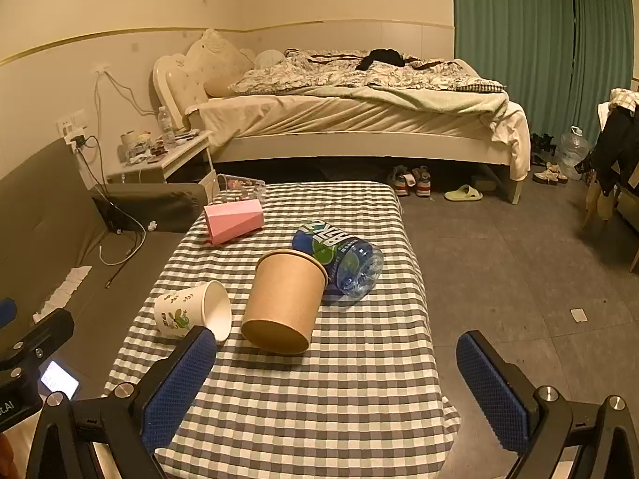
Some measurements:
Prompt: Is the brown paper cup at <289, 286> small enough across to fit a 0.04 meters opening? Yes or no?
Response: No

